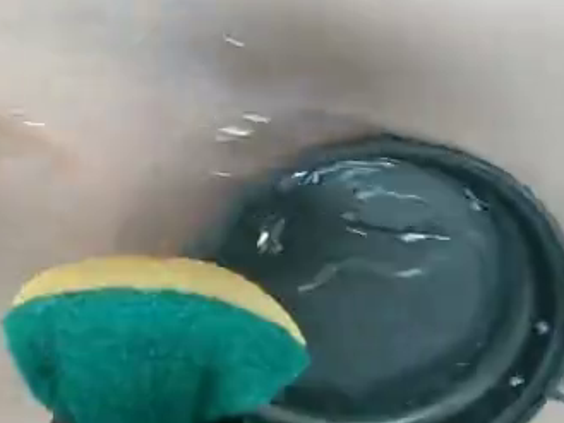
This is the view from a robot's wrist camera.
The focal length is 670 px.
From the camera, how far is the sponge at pixel (151,350)?
(A) 0.20 m (B) 0.12 m (C) 0.07 m
=> B
How far would I have to move to get from the sponge at pixel (151,350) to the pan at pixel (412,317) in a straight line?
(A) 0.30 m (B) 0.13 m (C) 0.20 m
=> C
What distance is there between pixel (422,249) and pixel (16,74)?
(A) 0.18 m (B) 0.09 m
=> A
What's the depth to pixel (371,199)?
(A) 0.28 m (B) 0.14 m
=> A
distance from pixel (491,199) to pixel (184,50)?
(A) 0.06 m (B) 0.09 m (C) 0.04 m (D) 0.13 m
=> D
Measure the straight-line distance from pixel (528,81) to pixel (336,139).
(A) 0.07 m (B) 0.21 m (C) 0.13 m (D) 0.04 m
=> A
